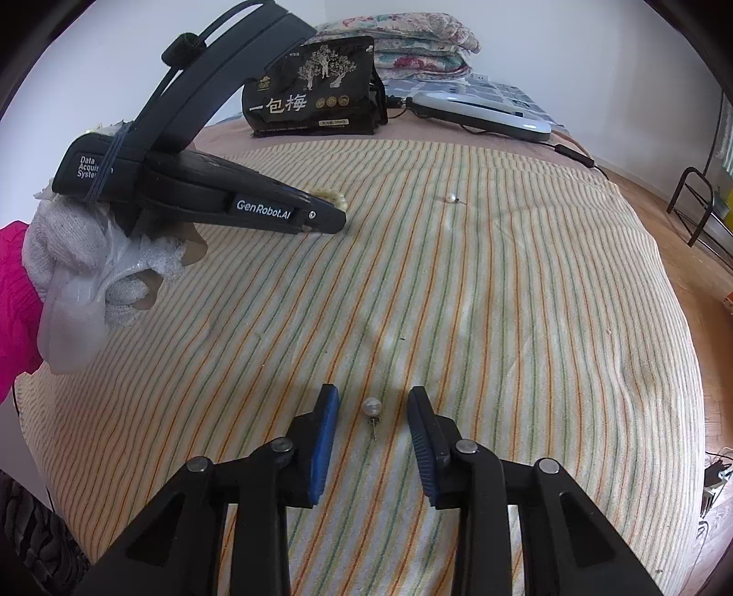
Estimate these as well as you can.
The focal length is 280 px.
Input: Has pixel (556, 195) got more than 0.4 metres of space between it and the camera?
Output: No
Input: I'd like the distance from the camera to pixel (466, 189). (Unit: m) Tell me briefly.
Output: Roughly 0.221 metres from the viewpoint.
Input: In terms of distance from the camera, does pixel (166, 412) exceed pixel (408, 113)?
Output: No
Input: Which has more distance from the camera: pixel (438, 146) or pixel (392, 493)? Tell me briefly.
Output: It's pixel (438, 146).
Input: Camera-to-pixel (511, 247) range? (Unit: m) Tell me briefly.
Output: Depth: 0.176 metres.
Input: how far away is pixel (466, 189) from pixel (556, 195)
(Unit: m) Tell me briefly.
Output: Roughly 0.099 metres in a straight line.
